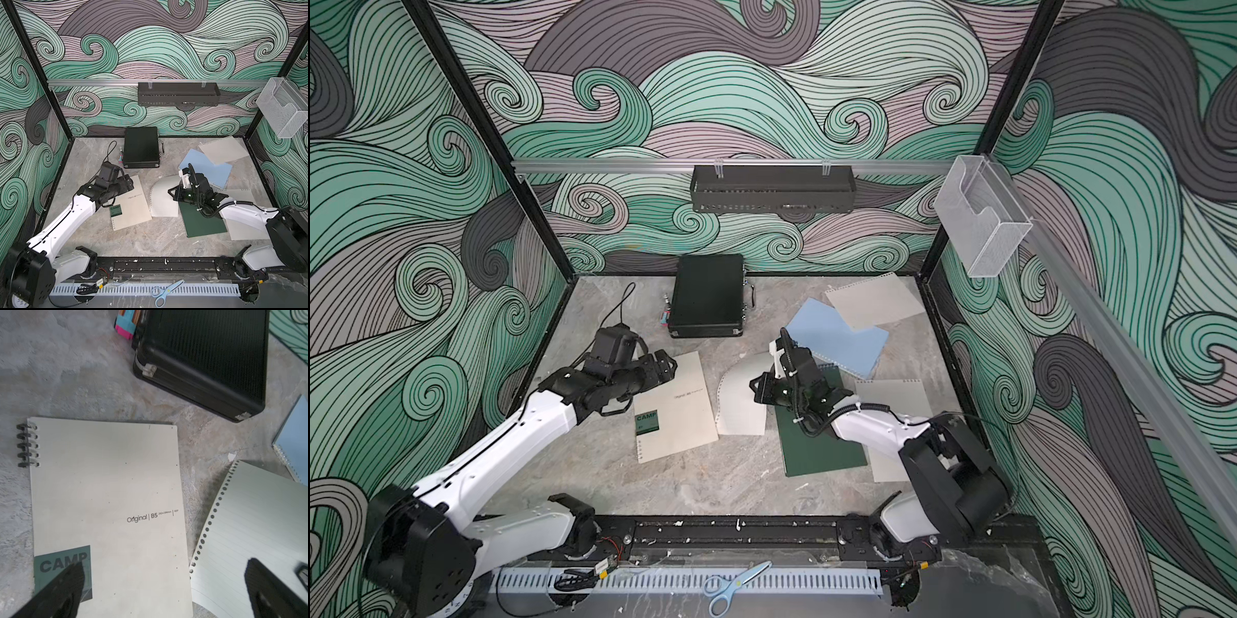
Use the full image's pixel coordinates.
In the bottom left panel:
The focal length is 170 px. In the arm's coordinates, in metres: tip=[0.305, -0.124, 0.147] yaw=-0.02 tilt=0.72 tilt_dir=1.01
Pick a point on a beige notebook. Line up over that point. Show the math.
Beige notebook: at (107, 496)
Going straight down, the gripper lands at: (120, 522)
Offset right in the image ≈ -0.017 m
Offset up in the image ≈ 0.031 m
Image right, in the arm's axes = (cos(yaw), sin(yaw)) = (cos(-0.02), sin(-0.02)) = (1.000, -0.020)
Image up, in the arm's axes = (-sin(yaw), cos(yaw)) = (0.020, 1.000)
Move = offset right × image right + offset up × image up = -0.017 × (1.000, -0.020) + 0.031 × (0.020, 1.000) = (-0.016, 0.031) m
Target = tip + move = (0.305, -0.124) + (-0.016, 0.031) = (0.289, -0.093) m
Length of the move = √((-0.016)² + 0.031²) = 0.035 m
Already lined up (within 0.02 m)? 0.035 ≥ 0.02, so no
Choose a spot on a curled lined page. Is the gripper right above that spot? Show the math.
Curled lined page: at (267, 528)
Going straight down, the gripper lands at: (120, 522)
Offset right in the image ≈ 0.189 m
Offset up in the image ≈ -0.012 m
Image right, in the arm's axes = (cos(yaw), sin(yaw)) = (cos(-0.02), sin(-0.02)) = (1.000, -0.020)
Image up, in the arm's axes = (-sin(yaw), cos(yaw)) = (0.020, 1.000)
Move = offset right × image right + offset up × image up = 0.189 × (1.000, -0.020) + (-0.012) × (0.020, 1.000) = (0.189, -0.016) m
Target = tip + move = (0.305, -0.124) + (0.189, -0.016) = (0.494, -0.140) m
Length of the move = √(0.189² + (-0.016)²) = 0.190 m
Lined up (within 0.02 m)? 0.190 ≥ 0.02, so no
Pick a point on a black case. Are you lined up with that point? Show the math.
Black case: at (201, 358)
Going straight down, the gripper lands at: (120, 522)
Offset right in the image ≈ 0.089 m
Offset up in the image ≈ 0.201 m
Image right, in the arm's axes = (cos(yaw), sin(yaw)) = (cos(-0.02), sin(-0.02)) = (1.000, -0.020)
Image up, in the arm's axes = (-sin(yaw), cos(yaw)) = (0.020, 1.000)
Move = offset right × image right + offset up × image up = 0.089 × (1.000, -0.020) + 0.201 × (0.020, 1.000) = (0.093, 0.199) m
Target = tip + move = (0.305, -0.124) + (0.093, 0.199) = (0.398, 0.075) m
Length of the move = √(0.093² + 0.199²) = 0.220 m
Lined up (within 0.02 m)? 0.220 ≥ 0.02, so no
